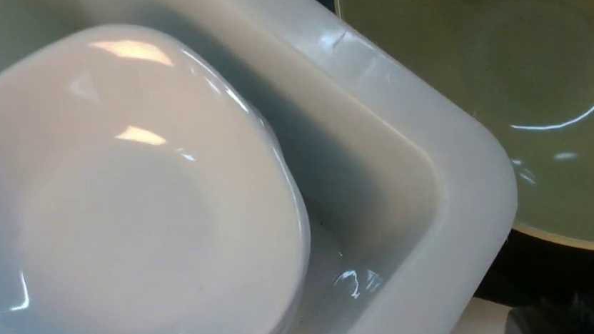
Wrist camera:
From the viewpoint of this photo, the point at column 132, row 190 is 23 centimeters away.
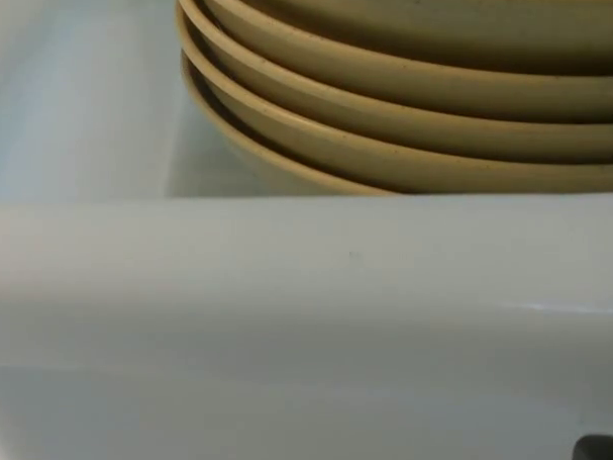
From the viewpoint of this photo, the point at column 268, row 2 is 26 centimeters away.
